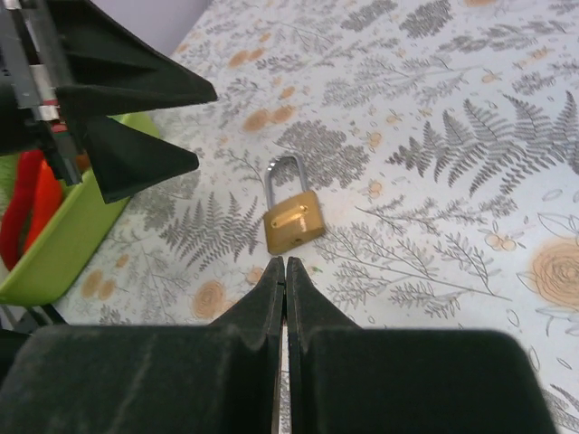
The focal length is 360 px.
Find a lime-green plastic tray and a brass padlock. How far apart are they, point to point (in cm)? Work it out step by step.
Lime-green plastic tray: at (51, 266), depth ≈ 44.6 cm
Brass padlock: at (292, 221), depth ≈ 32.1 cm
Offset in the image plane ≈ 31.0 cm
Depth offset = 44.6 - 32.1 = 12.5 cm
Straight-line distance = √(offset in the image plane² + depth offset²) = √(31.0² + 12.5²) = 33.4 cm
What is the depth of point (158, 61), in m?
0.205
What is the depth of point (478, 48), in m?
0.336
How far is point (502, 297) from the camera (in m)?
0.225
